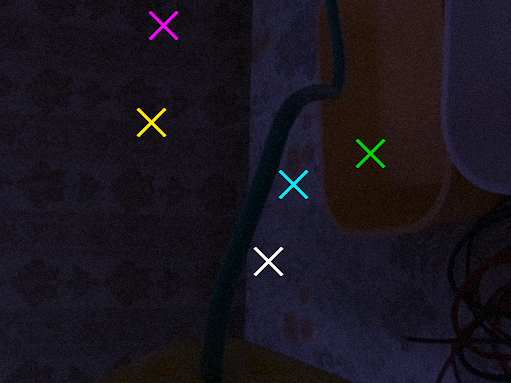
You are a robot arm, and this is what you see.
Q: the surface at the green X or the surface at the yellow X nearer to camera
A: surface at the green X
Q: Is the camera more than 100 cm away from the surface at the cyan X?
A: no
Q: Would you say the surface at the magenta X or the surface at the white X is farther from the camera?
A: surface at the magenta X
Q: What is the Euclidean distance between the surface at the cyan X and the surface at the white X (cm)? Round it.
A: 12
